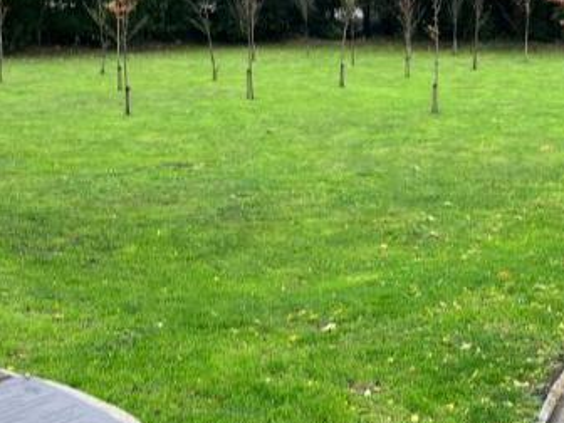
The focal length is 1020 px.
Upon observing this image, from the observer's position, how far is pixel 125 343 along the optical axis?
7711 mm

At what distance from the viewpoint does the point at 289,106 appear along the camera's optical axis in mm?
23568

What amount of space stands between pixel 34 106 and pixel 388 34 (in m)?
33.8

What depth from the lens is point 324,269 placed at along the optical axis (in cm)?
994

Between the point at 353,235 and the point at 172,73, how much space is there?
23.2m

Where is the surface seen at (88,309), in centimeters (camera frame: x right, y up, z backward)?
(-164, -83, -864)

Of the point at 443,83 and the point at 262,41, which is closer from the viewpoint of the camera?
the point at 443,83

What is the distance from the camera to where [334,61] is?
38.4 m

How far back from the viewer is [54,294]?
9122mm

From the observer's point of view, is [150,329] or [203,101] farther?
[203,101]

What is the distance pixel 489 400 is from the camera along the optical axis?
21.3ft

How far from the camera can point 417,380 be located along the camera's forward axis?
6843mm

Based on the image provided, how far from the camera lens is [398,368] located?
708 centimetres

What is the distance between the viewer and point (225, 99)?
24952mm

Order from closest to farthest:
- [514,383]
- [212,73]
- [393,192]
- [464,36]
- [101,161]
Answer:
1. [514,383]
2. [393,192]
3. [101,161]
4. [212,73]
5. [464,36]

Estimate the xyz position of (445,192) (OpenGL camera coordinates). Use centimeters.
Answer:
(219, 26, -1361)

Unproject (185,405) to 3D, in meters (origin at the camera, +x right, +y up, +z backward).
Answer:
(-0.61, -1.23, -6.43)

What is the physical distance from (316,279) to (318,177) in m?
5.37

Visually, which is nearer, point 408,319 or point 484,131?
point 408,319

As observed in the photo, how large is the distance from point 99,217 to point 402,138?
7794 mm

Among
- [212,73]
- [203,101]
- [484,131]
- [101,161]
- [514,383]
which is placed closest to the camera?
[514,383]

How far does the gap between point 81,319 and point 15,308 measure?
71 centimetres

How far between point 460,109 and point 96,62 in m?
20.1
